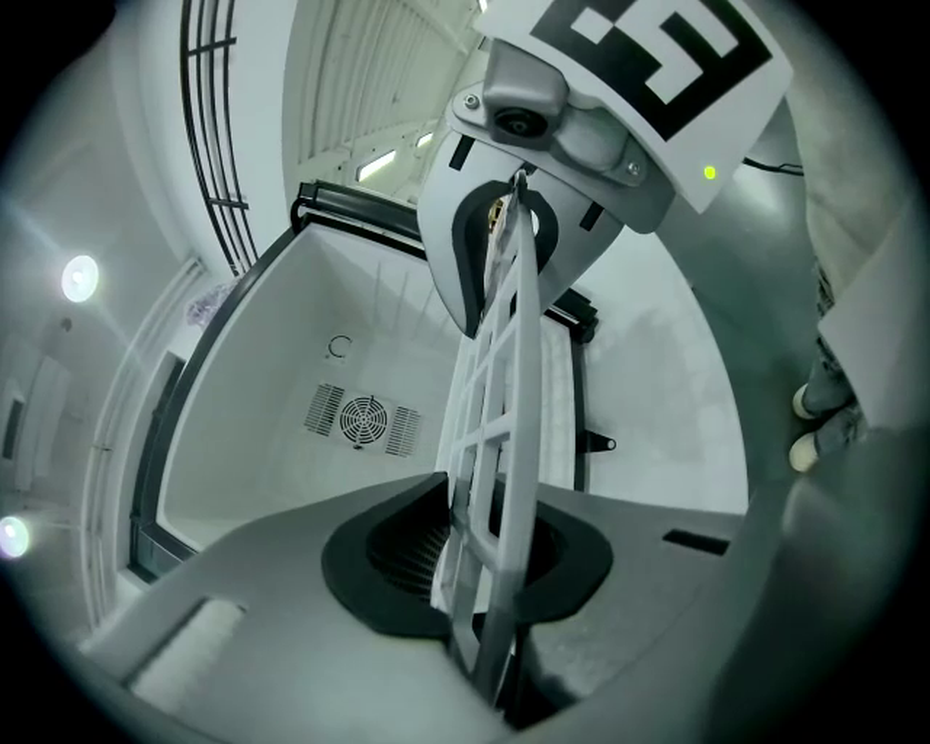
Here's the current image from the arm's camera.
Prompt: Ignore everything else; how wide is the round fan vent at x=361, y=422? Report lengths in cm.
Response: Approx. 8 cm.

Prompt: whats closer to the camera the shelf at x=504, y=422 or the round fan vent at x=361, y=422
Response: The shelf.

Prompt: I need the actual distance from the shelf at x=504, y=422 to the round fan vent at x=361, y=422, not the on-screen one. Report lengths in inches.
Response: Approx. 13 in.

